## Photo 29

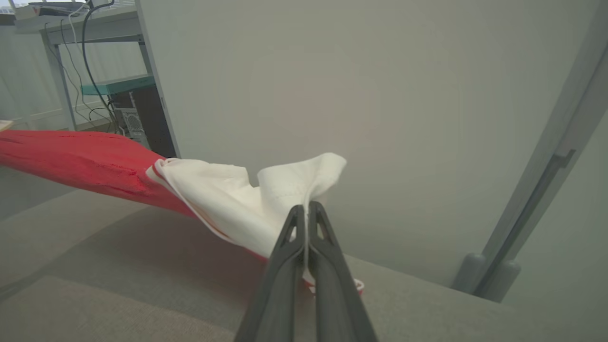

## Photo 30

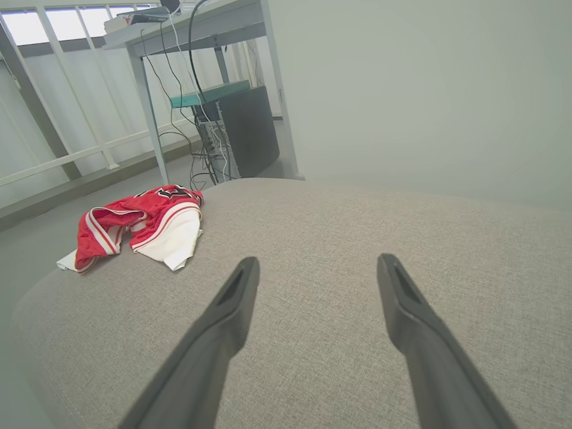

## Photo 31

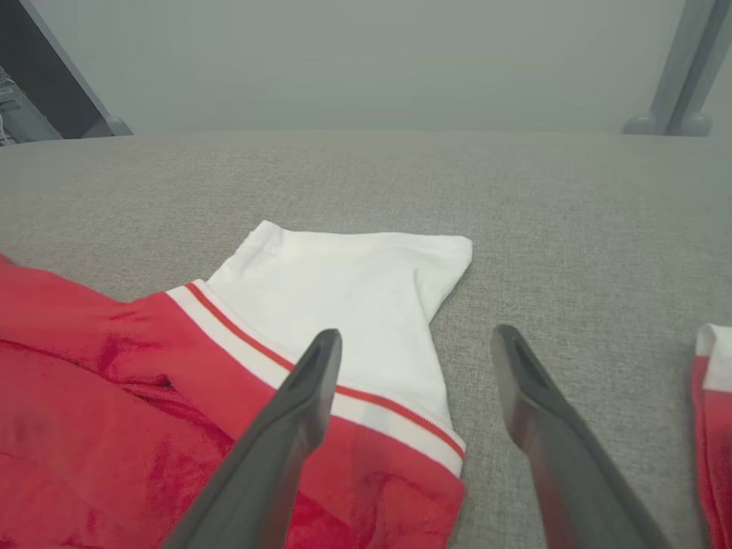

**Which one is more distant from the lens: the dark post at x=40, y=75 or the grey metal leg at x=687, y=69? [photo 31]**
the dark post

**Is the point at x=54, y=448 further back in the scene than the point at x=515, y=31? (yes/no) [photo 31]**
no

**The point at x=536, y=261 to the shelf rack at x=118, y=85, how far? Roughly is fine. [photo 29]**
67 inches

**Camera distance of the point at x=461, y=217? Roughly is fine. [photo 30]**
14 inches

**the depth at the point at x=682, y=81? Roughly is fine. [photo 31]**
18 inches

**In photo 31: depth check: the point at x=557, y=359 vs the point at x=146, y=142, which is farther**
the point at x=146, y=142

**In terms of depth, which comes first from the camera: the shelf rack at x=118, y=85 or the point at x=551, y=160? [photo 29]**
the point at x=551, y=160

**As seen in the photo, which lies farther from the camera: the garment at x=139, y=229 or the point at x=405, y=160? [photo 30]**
the point at x=405, y=160

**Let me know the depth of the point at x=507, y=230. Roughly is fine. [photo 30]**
12 inches

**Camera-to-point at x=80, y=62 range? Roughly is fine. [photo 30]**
80 inches

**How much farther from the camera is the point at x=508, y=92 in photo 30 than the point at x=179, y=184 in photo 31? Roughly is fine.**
10 inches

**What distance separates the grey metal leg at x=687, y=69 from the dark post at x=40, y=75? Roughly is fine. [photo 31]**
70 inches

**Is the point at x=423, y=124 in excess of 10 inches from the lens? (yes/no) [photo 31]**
yes

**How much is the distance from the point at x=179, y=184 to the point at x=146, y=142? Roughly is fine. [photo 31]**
5 inches

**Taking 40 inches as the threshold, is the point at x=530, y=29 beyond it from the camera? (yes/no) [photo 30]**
no

